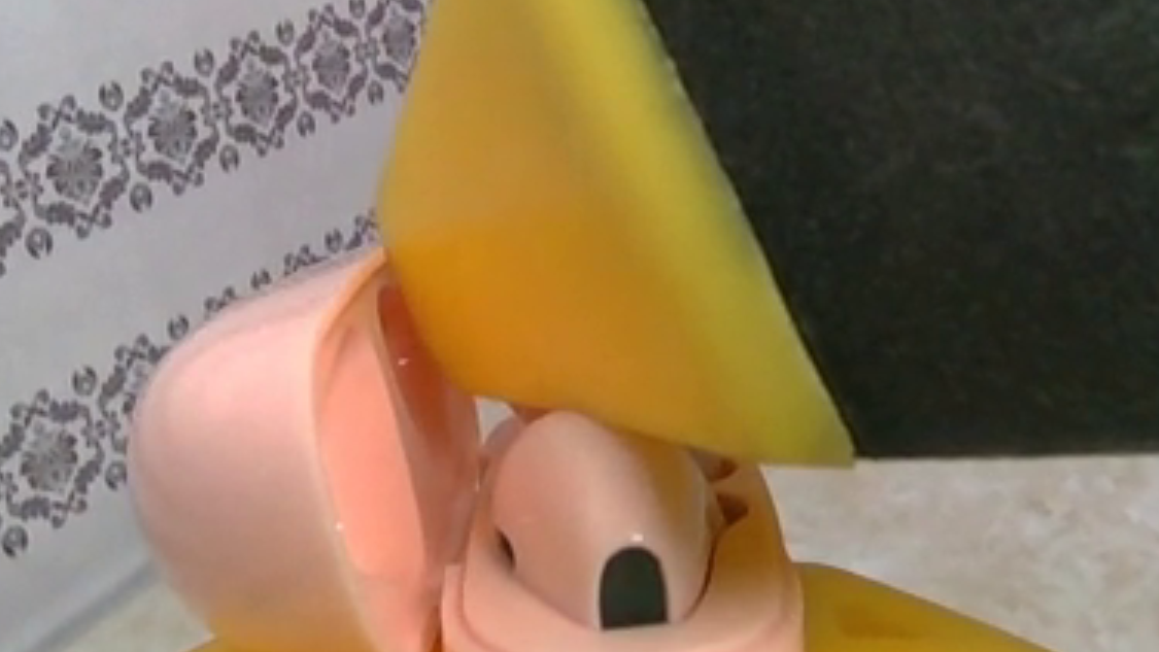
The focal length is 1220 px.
Input: What's the grasp width for the pinkish earbud in millimetres?
Output: 13 millimeters
